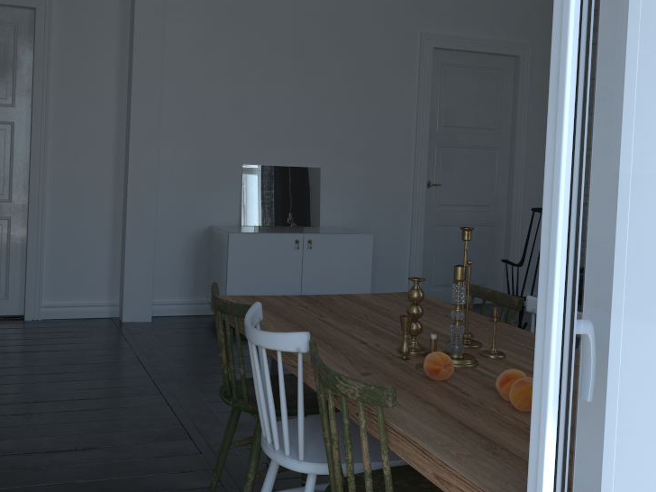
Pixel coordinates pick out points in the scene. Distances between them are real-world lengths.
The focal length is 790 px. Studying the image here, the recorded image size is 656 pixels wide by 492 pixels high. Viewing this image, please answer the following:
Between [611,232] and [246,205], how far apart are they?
10.7 metres

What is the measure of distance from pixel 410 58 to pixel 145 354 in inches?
139

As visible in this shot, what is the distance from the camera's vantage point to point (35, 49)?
5.69 meters

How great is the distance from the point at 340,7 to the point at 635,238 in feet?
34.7

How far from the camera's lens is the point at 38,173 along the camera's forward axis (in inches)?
229

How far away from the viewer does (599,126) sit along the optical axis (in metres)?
15.3

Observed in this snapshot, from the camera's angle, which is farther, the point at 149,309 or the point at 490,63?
the point at 490,63

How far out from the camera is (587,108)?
50.0 ft

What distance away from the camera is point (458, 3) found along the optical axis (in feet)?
23.2

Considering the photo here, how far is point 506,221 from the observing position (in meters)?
7.62

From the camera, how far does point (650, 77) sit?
15.3 metres

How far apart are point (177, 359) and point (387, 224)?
8.64ft

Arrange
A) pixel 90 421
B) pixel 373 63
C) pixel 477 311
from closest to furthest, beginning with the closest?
pixel 90 421 < pixel 373 63 < pixel 477 311

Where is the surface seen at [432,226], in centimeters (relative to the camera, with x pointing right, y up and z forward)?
(95, 18, 732)

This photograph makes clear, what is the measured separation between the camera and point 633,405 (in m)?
14.9

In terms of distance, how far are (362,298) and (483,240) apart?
4154mm

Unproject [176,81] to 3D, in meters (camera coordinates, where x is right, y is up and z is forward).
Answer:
(-1.21, 1.31, 6.17)

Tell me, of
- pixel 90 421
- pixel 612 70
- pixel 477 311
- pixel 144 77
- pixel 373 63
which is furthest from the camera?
pixel 612 70

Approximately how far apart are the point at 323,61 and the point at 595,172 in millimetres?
10075

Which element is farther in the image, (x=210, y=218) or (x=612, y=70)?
(x=612, y=70)

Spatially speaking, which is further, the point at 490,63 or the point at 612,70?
the point at 612,70

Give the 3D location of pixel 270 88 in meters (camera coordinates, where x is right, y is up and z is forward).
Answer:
(-0.47, 1.30, 6.49)

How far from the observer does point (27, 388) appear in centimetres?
432
